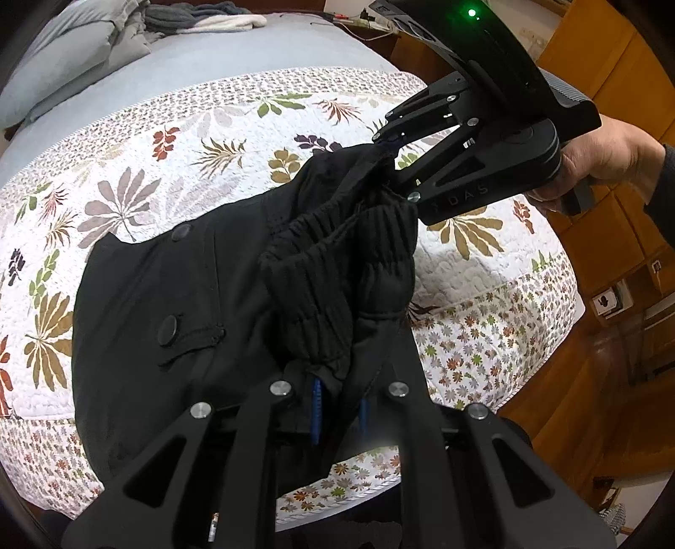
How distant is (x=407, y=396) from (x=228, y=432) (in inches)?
2.23

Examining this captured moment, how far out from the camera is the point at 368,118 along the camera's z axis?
419 millimetres

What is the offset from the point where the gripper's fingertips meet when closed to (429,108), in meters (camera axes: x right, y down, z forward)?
(0.060, -0.147, 0.008)

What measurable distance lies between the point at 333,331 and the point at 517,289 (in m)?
0.33

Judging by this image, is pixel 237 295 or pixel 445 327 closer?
pixel 237 295

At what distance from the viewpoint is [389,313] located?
0.309 ft

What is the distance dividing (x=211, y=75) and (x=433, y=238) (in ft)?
2.10

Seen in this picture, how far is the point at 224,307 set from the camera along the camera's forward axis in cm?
11.7

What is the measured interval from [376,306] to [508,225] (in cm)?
39.2

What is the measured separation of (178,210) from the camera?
275 mm

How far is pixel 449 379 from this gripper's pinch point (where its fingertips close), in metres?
0.18

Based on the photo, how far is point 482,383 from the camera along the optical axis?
0.25 m

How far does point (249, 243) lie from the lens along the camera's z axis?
133 mm

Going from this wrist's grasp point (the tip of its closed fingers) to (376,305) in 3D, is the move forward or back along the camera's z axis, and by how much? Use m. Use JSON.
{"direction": "back", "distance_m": 0.038}

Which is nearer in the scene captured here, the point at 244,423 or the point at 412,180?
the point at 244,423

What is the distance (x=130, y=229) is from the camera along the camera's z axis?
25.3 cm

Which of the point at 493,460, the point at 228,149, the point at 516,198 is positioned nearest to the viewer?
the point at 493,460

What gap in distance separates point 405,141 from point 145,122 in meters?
0.54

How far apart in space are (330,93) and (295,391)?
56.3 cm

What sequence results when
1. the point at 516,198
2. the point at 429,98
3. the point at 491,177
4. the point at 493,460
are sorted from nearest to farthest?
1. the point at 493,460
2. the point at 491,177
3. the point at 429,98
4. the point at 516,198

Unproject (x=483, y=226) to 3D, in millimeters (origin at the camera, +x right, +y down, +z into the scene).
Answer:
(215, -77, 340)

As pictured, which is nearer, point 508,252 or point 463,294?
point 463,294

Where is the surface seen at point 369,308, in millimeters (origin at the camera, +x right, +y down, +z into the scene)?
(11, 11, 93)

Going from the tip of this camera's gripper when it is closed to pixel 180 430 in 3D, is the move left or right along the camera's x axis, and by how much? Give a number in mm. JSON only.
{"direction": "left", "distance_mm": 45}

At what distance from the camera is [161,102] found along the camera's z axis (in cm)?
38.2

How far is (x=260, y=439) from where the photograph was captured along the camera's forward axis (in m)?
0.06

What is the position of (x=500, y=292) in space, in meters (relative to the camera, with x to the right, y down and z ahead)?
(0.214, 0.019, 0.298)
